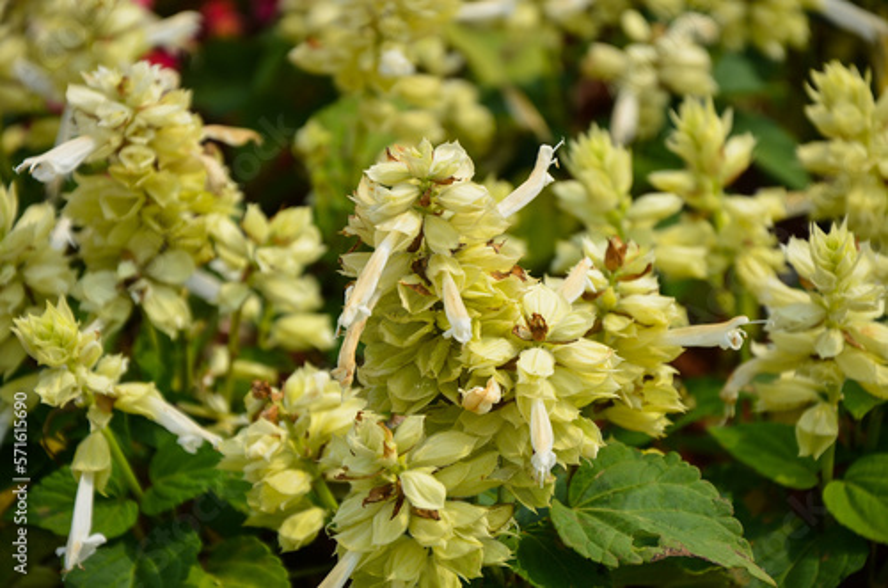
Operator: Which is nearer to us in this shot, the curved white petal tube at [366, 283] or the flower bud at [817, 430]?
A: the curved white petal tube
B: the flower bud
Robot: A
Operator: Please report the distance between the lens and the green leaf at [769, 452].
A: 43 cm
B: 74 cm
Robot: A
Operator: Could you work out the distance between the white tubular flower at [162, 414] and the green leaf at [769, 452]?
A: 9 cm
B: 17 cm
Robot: B
